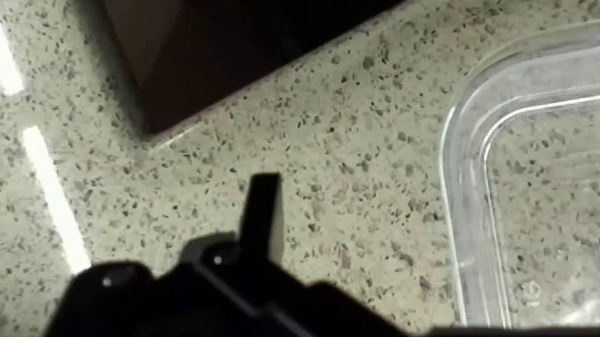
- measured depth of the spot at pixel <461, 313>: 28 centimetres
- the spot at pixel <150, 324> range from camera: 11 centimetres
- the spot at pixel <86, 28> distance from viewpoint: 34 centimetres
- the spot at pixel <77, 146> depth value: 34 centimetres
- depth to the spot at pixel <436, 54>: 28 centimetres
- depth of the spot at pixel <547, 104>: 27 centimetres
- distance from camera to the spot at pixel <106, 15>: 36 centimetres
